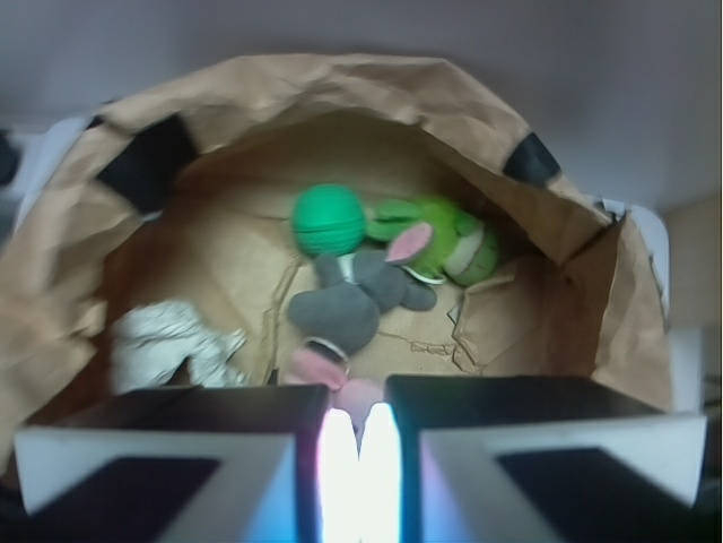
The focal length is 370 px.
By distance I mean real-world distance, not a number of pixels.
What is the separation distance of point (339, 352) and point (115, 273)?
0.434 feet

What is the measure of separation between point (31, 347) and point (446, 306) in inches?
7.69

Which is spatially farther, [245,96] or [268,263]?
[268,263]

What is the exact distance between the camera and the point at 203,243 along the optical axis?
218 millimetres

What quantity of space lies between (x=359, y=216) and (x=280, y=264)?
0.057 metres

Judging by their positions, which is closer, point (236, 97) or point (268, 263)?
point (236, 97)

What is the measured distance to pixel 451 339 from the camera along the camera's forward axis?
0.722 feet

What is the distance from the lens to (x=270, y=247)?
22.0 centimetres

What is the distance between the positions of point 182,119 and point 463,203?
0.455 ft

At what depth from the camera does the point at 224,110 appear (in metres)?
0.132

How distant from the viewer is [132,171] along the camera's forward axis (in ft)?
0.402

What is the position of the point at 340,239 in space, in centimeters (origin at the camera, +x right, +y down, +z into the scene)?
(-0.1, -1.9, 19.1)

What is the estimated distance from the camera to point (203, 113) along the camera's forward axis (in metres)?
0.129

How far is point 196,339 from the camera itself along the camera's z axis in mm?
173

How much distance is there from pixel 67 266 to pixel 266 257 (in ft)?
0.359

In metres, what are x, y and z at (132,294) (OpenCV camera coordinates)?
(-0.122, 0.010, 0.212)

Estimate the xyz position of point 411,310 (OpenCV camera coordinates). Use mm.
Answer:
(40, 20, 221)

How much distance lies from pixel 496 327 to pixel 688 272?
0.124 meters

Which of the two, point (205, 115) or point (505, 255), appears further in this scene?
point (505, 255)

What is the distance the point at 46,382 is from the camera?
0.110m

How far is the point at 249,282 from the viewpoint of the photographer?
0.217 metres
